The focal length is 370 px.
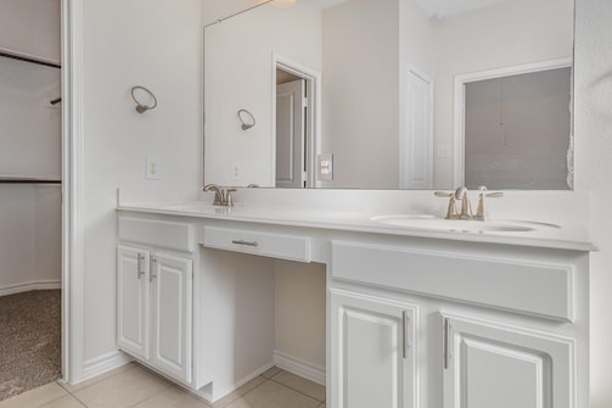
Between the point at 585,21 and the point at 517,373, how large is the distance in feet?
3.58

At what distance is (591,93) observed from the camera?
117cm

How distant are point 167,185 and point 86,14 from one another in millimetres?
964

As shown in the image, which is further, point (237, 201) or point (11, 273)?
point (11, 273)

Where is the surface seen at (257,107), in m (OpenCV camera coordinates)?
(-0.28, -0.56, 2.12)

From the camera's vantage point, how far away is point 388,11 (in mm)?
1626

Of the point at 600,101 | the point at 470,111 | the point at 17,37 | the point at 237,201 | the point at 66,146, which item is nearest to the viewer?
the point at 600,101

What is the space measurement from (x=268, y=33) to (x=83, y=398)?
2027 mm

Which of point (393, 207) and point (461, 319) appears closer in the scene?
point (461, 319)

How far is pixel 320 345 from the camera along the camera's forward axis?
1876 mm

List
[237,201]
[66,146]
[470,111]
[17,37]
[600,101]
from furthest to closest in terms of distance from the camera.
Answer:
1. [17,37]
2. [237,201]
3. [66,146]
4. [470,111]
5. [600,101]

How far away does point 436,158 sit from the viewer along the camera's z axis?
151 cm

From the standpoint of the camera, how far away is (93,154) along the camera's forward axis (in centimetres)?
184

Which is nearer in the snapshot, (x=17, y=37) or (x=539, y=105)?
(x=539, y=105)

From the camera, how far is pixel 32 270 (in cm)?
328

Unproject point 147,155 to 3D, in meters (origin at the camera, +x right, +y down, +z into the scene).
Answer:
(-0.90, -0.28, 2.08)

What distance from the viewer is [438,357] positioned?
1.01 meters

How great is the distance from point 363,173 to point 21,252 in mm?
3188

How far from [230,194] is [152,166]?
0.47 metres

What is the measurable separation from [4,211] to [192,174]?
2005 millimetres

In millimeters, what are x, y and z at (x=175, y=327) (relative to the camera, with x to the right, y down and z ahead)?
(-576, 540, 1657)

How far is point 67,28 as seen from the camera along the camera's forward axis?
1.73 metres

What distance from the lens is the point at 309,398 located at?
1.75 meters
